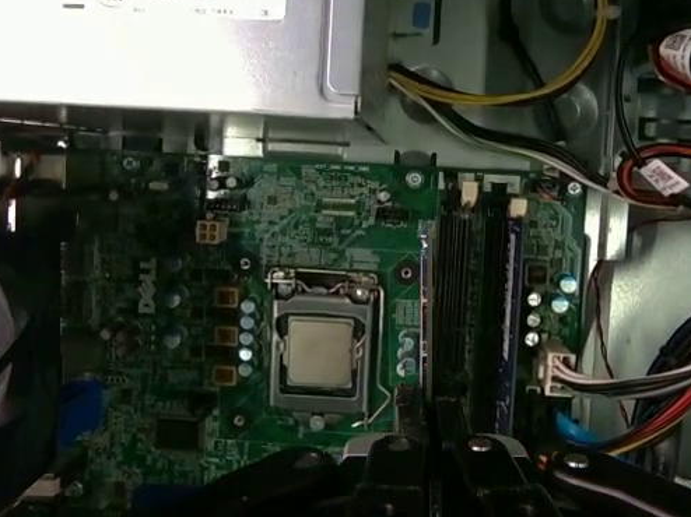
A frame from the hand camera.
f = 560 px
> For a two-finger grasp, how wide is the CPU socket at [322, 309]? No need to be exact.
It measures about 5cm.
